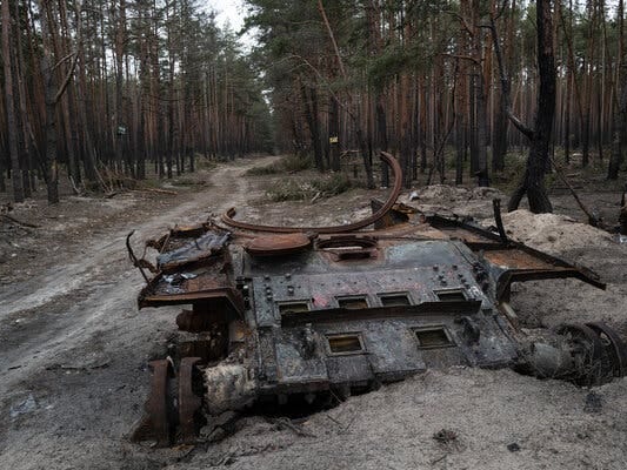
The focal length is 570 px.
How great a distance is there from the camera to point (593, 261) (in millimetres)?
7781

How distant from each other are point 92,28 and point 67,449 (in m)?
26.4

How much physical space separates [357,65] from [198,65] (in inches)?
974

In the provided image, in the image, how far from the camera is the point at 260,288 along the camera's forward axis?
442cm

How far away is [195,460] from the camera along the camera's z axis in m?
3.32

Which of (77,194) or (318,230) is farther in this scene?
(77,194)

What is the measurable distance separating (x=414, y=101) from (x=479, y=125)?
7.78 metres

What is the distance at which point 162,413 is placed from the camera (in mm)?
3490

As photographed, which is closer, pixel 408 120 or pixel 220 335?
pixel 220 335

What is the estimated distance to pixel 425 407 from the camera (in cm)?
336

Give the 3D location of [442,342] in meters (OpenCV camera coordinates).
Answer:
(0.92, 0.77, 4.04)

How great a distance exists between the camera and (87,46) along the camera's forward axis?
29.0 m

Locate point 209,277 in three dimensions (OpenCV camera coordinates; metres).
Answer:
(-0.87, 0.36, 4.78)

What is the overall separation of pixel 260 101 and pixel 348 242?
64.3 metres

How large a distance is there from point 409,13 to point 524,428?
13.5 meters

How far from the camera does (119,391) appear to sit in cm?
494

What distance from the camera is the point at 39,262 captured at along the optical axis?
36.1 ft

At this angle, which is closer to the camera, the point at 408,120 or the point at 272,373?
the point at 272,373

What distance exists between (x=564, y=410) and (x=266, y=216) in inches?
544

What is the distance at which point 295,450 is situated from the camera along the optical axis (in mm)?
3104

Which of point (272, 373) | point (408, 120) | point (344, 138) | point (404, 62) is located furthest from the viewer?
point (344, 138)

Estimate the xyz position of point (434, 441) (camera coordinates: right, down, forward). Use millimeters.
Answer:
(650, 1107, 3037)

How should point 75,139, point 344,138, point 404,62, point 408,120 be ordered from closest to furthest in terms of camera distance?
point 404,62, point 408,120, point 75,139, point 344,138
